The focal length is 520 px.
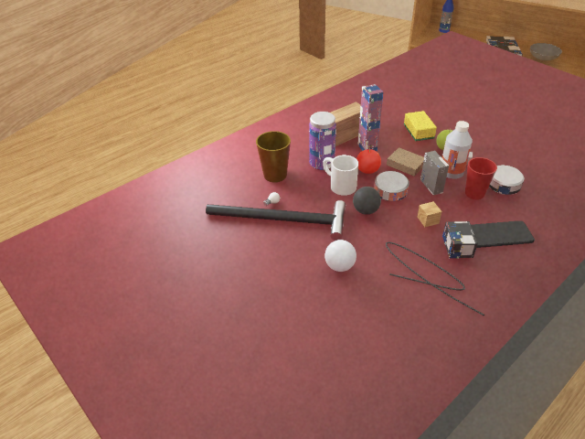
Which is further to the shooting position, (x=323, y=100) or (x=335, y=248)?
(x=323, y=100)

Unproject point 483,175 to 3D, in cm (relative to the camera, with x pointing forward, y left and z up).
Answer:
(120.1, -45.0, 10.5)

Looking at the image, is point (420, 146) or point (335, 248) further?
point (420, 146)

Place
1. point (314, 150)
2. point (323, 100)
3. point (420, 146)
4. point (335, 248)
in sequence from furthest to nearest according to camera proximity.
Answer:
point (323, 100) → point (420, 146) → point (314, 150) → point (335, 248)

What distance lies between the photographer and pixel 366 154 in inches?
51.87

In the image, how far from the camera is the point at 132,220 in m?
1.239

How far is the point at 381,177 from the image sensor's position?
4.204 ft

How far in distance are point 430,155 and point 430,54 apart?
2.514ft

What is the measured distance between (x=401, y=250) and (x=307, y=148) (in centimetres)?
44.8

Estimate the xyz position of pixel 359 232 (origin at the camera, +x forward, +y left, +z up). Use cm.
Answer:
(118.9, -15.6, -3.1)

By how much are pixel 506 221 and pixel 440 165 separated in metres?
0.202

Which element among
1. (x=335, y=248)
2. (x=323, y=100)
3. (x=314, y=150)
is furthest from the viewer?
(x=323, y=100)

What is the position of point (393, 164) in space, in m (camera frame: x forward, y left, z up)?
(1.360, -0.269, 0.147)

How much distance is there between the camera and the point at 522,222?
46.78 inches

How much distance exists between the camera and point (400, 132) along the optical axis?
58.81 inches

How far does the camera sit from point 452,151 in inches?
50.28

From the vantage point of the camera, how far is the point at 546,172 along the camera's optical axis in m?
1.339

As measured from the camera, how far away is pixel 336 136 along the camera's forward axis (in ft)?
4.686

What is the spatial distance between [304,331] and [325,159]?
0.484 metres

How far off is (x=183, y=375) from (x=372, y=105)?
0.799 metres

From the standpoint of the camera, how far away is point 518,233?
116.2cm

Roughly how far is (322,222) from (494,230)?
399 mm

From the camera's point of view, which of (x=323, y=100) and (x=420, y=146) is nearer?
(x=420, y=146)
